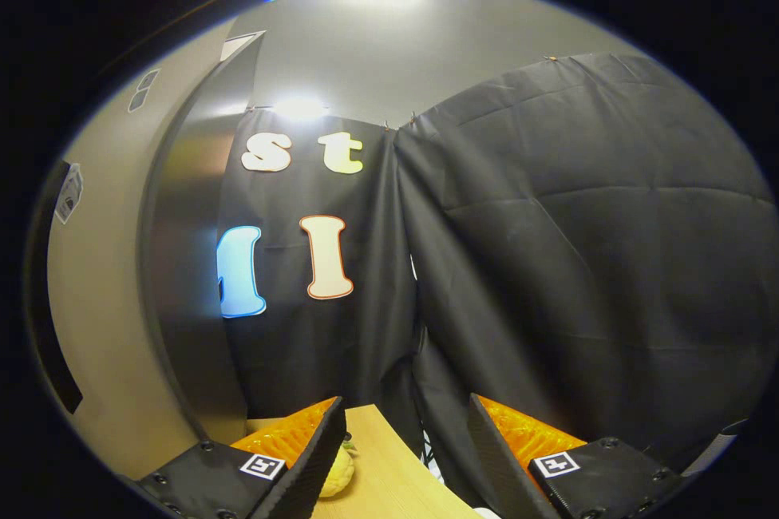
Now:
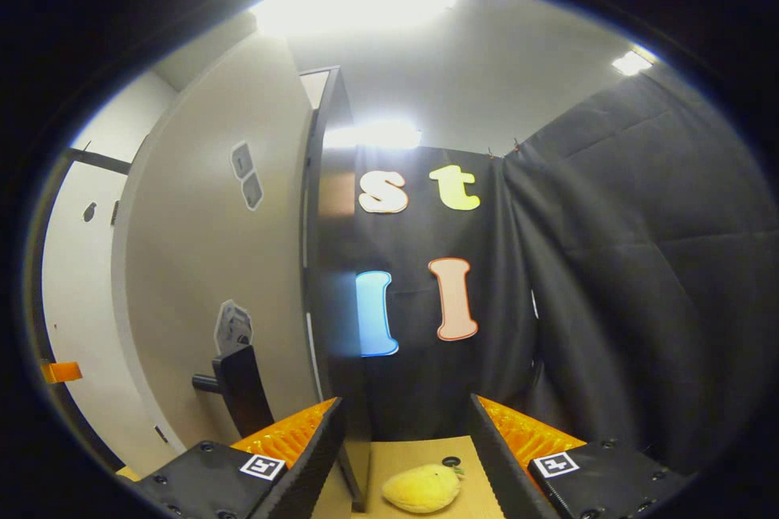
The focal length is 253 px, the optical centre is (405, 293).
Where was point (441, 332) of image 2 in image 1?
[312, 290]
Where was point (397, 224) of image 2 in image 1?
[275, 183]
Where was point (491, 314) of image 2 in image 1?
[368, 274]
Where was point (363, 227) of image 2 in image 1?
[240, 183]
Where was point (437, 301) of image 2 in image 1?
[308, 257]
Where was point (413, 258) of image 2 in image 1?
[287, 215]
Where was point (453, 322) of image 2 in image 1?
[325, 279]
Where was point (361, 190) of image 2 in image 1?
[246, 149]
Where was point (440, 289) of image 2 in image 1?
[311, 245]
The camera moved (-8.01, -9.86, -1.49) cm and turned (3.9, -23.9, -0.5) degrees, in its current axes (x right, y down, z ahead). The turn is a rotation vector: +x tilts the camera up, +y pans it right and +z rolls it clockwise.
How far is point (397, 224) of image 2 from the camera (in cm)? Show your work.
Same point in image 1: (275, 183)
Lens distortion: too large to triangulate
Estimated depth: about 85.3 cm
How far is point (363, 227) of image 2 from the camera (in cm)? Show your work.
Same point in image 1: (240, 183)
Lens distortion: too large to triangulate
Estimated depth: about 81.7 cm
